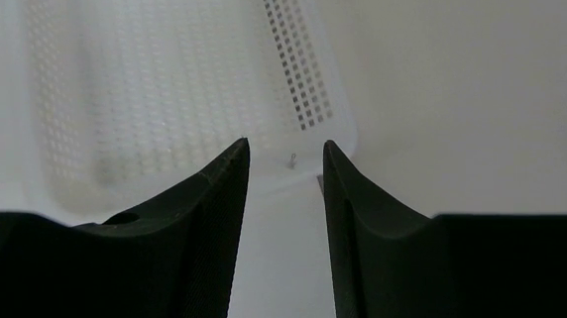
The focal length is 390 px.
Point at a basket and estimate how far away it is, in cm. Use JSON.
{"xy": [165, 33], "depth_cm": 42.6}
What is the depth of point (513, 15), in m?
0.249
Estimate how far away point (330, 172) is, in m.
0.118
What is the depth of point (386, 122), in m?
0.367
